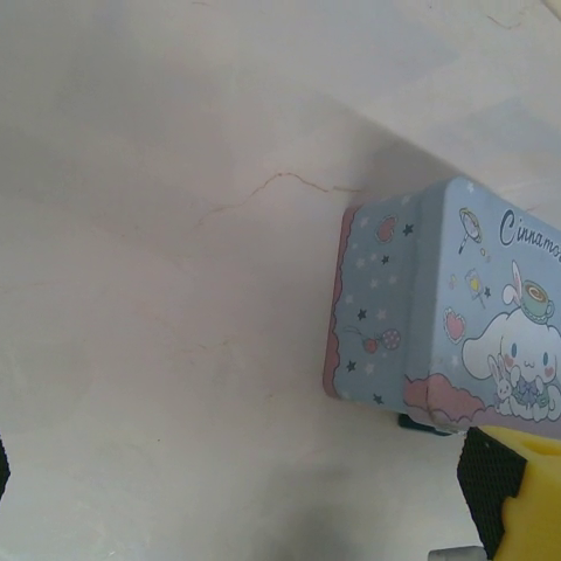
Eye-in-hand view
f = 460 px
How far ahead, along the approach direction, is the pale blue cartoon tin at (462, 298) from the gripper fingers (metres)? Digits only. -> 0.137
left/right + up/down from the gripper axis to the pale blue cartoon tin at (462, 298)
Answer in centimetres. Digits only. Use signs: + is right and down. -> 12.0, 3.7
